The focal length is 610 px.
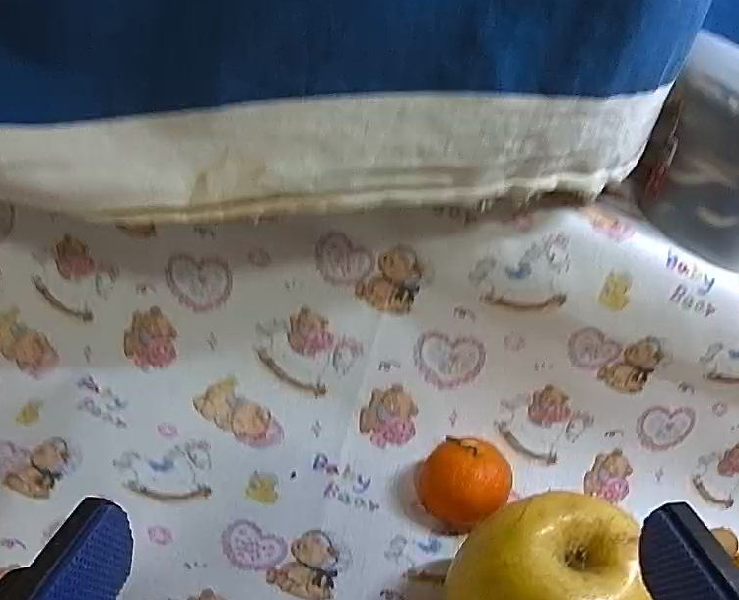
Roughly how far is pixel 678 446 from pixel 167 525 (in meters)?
0.276

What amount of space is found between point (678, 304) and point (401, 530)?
173 millimetres

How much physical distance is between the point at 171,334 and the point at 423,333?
0.425 feet

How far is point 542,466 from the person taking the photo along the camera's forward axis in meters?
0.314

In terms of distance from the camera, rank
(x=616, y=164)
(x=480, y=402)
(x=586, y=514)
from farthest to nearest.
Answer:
(x=480, y=402) > (x=616, y=164) > (x=586, y=514)

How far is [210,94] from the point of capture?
208 millimetres

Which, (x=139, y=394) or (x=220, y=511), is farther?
(x=139, y=394)

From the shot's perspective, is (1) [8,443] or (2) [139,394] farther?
(2) [139,394]

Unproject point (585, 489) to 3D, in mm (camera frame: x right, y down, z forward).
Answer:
(121, 105, 313)

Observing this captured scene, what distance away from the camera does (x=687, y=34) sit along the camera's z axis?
21.3cm

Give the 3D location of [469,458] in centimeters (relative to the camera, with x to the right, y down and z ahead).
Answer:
(4.7, 7.4, 27.3)

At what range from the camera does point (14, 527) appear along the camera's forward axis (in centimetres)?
21.1

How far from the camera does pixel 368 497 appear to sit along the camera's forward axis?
284mm

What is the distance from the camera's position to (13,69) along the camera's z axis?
0.623ft

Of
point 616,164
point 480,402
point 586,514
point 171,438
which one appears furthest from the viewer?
point 480,402

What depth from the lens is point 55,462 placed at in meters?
0.246

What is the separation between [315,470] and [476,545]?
0.106 metres

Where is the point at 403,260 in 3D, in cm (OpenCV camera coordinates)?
(1.6, -1.8, 28.2)

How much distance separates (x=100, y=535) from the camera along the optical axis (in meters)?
0.094

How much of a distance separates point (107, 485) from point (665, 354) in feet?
0.911

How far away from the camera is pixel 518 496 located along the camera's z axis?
0.306 meters

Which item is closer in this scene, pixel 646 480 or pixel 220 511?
pixel 220 511

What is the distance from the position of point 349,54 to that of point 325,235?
9.7cm
